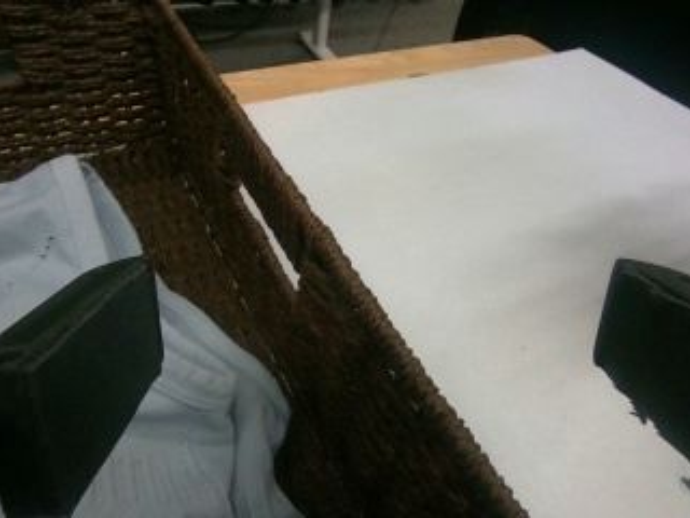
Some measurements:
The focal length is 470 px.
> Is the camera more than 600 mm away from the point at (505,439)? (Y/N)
N.
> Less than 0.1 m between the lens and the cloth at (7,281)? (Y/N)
N.
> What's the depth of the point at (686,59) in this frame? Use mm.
908 mm.
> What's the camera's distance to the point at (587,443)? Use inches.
10.0 in.
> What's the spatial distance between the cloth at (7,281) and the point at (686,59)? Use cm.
113.9 cm.
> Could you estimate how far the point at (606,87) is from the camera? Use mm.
558 mm.
